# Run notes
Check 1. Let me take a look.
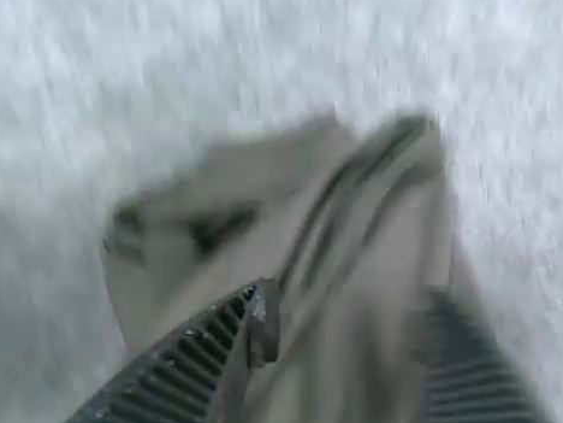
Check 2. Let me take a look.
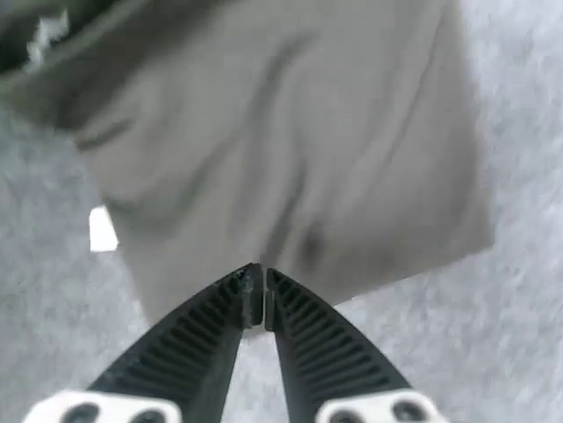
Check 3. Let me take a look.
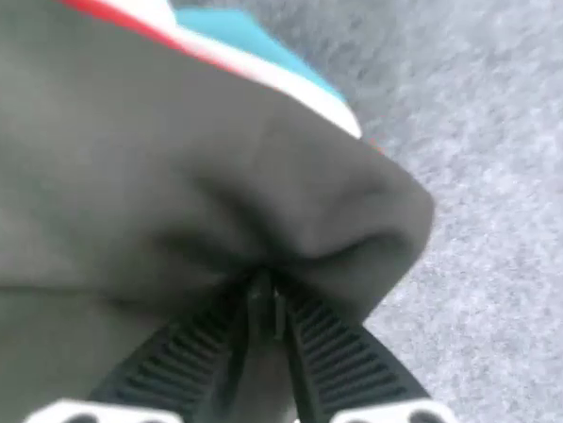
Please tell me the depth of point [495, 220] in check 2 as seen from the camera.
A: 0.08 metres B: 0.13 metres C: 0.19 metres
C
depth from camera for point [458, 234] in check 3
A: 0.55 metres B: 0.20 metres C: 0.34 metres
B
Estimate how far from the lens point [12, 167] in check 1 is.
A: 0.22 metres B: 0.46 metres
A
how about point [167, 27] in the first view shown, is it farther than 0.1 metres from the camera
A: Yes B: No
A
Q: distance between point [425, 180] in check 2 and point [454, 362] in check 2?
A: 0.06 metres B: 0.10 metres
B
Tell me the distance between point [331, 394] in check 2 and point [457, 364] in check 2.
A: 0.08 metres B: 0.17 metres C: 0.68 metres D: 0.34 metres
B
